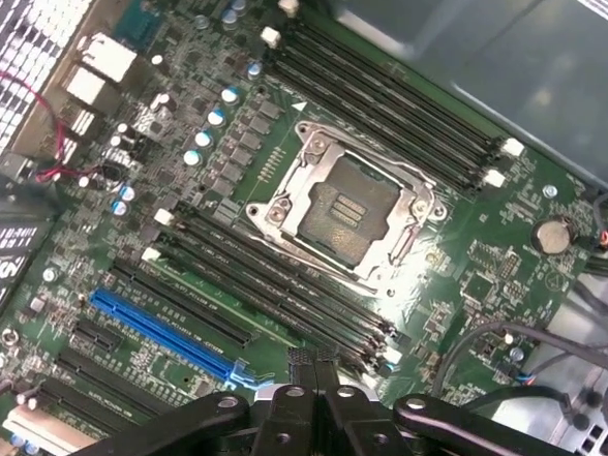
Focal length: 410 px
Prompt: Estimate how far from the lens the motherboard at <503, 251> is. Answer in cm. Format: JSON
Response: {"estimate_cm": 24.8}

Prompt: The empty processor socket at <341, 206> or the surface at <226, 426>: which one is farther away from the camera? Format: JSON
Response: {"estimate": "empty processor socket at <341, 206>"}

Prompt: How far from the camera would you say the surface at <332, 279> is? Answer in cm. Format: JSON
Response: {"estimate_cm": 24.1}

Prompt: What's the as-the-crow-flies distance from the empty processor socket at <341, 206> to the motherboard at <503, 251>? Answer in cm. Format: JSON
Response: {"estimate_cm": 10.3}

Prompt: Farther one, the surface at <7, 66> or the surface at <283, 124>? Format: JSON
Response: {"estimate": "surface at <283, 124>"}

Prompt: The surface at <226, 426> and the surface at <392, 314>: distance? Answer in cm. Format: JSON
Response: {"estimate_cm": 16.7}

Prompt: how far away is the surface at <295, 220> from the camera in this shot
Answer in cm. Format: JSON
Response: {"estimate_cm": 23.1}

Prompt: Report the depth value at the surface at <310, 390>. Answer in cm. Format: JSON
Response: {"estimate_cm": 11.0}

